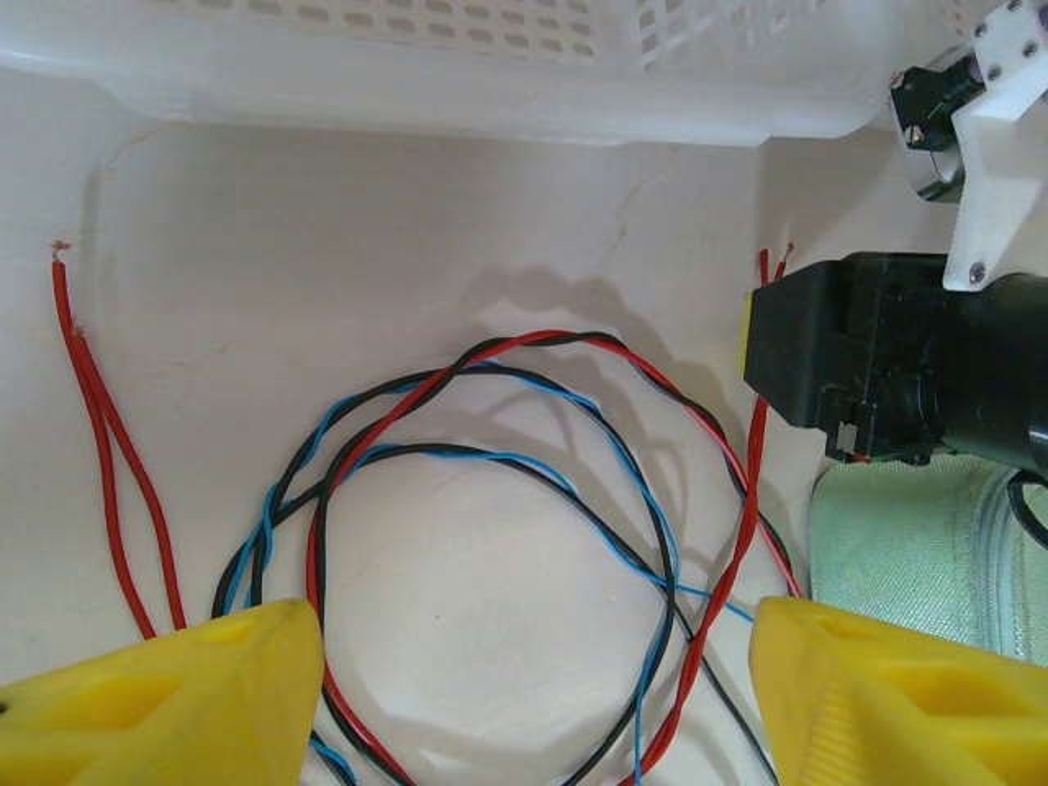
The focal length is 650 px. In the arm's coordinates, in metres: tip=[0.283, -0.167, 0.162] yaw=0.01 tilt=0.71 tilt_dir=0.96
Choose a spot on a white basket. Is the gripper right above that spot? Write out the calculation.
White basket: at (765, 56)
Where the gripper would land: (350, 538)
Gap right in the picture ≈ 0.126 m
Gap up in the picture ≈ 0.166 m
Picture right, in the arm's axes = (cos(yaw), sin(yaw)) = (cos(0.01), sin(0.01)) = (1.000, 0.010)
Picture up, in the arm's axes = (-sin(yaw), cos(yaw)) = (-0.010, 1.000)
Move = gap right × picture right + gap up × picture up = 0.126 × (1.000, 0.010) + 0.166 × (-0.010, 1.000) = (0.124, 0.167) m
New position = tip + move = (0.283, -0.167) + (0.124, 0.167) = (0.407, 0.000) m
Length of the move = √(0.124² + 0.167²) = 0.208 m
Lined up (within 0.02 m)? 0.208 ≥ 0.02, so no
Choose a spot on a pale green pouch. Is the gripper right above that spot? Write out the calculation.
Pale green pouch: at (919, 547)
Where the gripper would land: (350, 538)
Gap right in the picture ≈ 0.216 m
Gap up in the picture ≈ -0.012 m
Picture right, in the arm's axes = (cos(yaw), sin(yaw)) = (cos(0.01), sin(0.01)) = (1.000, 0.010)
Picture up, in the arm's axes = (-sin(yaw), cos(yaw)) = (-0.010, 1.000)
Move = gap right × picture right + gap up × picture up = 0.216 × (1.000, 0.010) + (-0.012) × (-0.010, 1.000) = (0.216, -0.010) m
New position = tip + move = (0.283, -0.167) + (0.216, -0.010) = (0.499, -0.177) m
Length of the move = √(0.216² + (-0.010)²) = 0.216 m
Lined up (within 0.02 m)? 0.216 ≥ 0.02, so no
